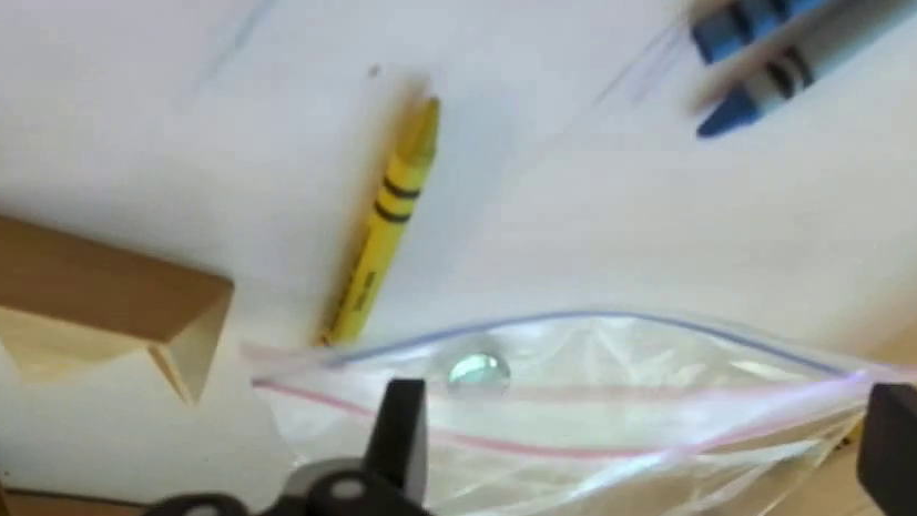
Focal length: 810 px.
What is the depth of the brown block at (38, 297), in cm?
15.5
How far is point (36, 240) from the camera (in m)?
0.15
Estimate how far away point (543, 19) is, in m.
0.14
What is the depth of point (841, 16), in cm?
15.0
